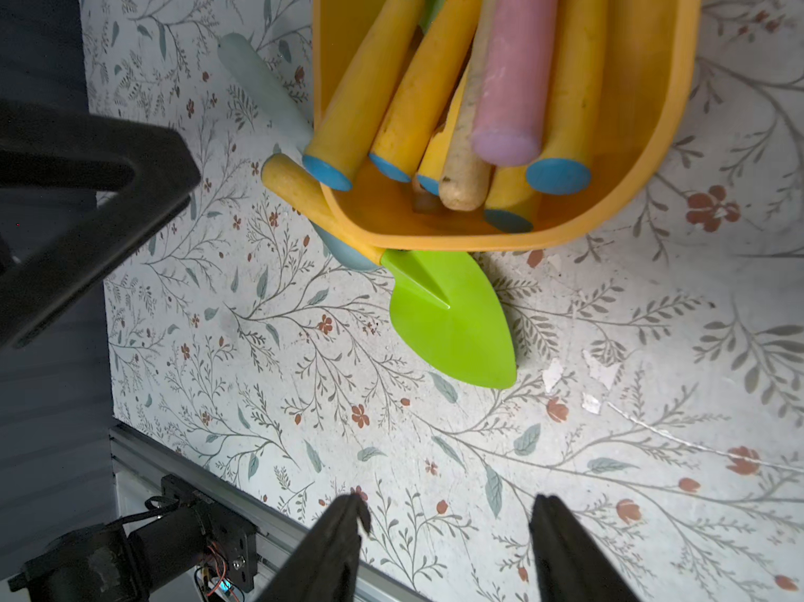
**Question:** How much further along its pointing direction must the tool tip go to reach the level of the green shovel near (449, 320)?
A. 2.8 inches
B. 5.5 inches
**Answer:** B

